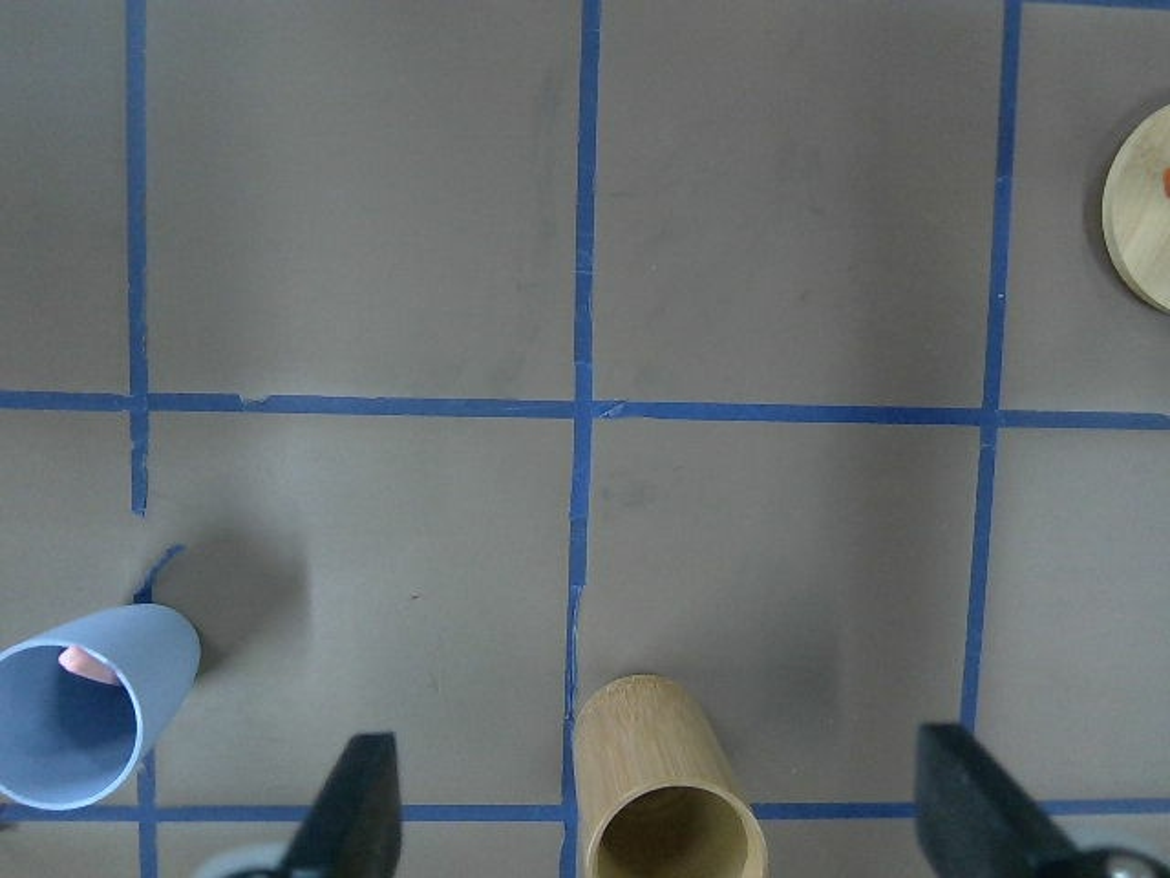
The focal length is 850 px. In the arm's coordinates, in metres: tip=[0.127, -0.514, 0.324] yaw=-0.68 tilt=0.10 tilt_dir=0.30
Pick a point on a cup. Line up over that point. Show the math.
Cup: at (83, 719)
Spot straight below the gripper: (580, 523)
Gap right in the image: about -0.263 m
Gap up in the image: about -0.091 m
Image right, in the arm's axes = (cos(yaw), sin(yaw)) = (cos(-0.68), sin(-0.68)) = (0.778, -0.629)
Image up, in the arm's axes = (-sin(yaw), cos(yaw)) = (0.629, 0.778)
Move = gap right * image right + gap up * image up = -0.263 * (0.778, -0.629) + (-0.091) * (0.629, 0.778) = (-0.262, 0.095) m
Target = tip + move = (0.127, -0.514) + (-0.262, 0.095) = (-0.135, -0.419) m
Length of the move = sqrt((-0.262)^2 + 0.095^2) = 0.279 m
Lined up before the move (within 0.02 m)? 0.279 >= 0.02, so no
